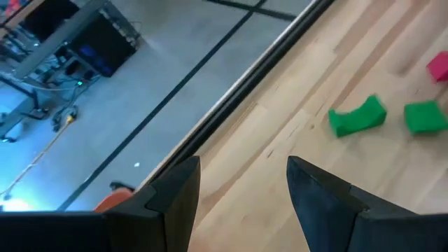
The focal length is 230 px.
### The green block at column 366, row 117 stays put; if you carried the red block at column 435, row 66 there, would you move it right or left across the image?
left

### Is advancing the gripper 80mm enough to take its fingertips past the red block at column 435, row 66? (yes/no)
no

### Tell me whether the green block at column 366, row 117 needs to go down or up in the image to reach the red block at column 435, row 66.
up

